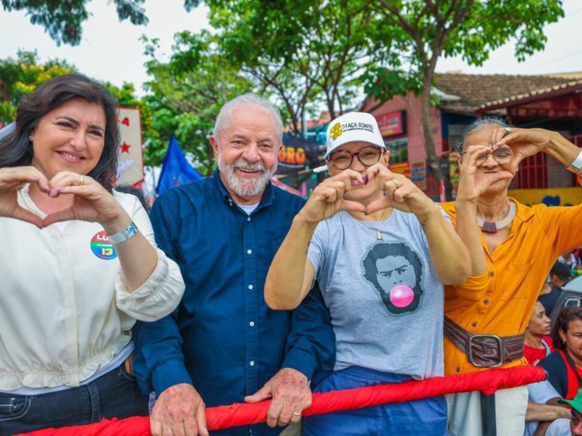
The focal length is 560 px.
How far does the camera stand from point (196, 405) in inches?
72.3

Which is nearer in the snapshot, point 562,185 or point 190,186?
point 190,186

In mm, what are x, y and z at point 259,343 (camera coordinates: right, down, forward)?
(-124, 492, 2187)

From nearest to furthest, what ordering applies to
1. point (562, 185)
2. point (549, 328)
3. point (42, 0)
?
point (549, 328), point (42, 0), point (562, 185)

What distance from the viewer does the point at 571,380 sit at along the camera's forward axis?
377 centimetres

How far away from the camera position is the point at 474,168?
218 centimetres

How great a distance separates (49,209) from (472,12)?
440 inches

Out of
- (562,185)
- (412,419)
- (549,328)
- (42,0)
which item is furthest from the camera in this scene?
(562,185)

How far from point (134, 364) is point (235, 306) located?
0.43m

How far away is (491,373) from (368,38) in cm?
1189

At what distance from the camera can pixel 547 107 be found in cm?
1348

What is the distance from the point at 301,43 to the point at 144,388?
10.9 m

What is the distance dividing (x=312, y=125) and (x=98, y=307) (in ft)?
120

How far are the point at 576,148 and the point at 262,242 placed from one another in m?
1.46

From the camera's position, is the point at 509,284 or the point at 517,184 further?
the point at 517,184

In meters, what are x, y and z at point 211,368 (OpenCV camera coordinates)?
(-0.31, 0.59, 2.17)

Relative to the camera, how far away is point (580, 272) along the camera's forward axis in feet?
25.1

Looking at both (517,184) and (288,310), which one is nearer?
(288,310)

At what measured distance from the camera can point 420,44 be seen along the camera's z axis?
10.0m

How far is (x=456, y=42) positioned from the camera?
11318 millimetres

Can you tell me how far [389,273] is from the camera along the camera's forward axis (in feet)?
7.11

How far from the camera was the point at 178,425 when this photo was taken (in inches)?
70.2

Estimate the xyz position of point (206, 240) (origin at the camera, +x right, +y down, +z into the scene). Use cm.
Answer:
(-34, 9, 221)
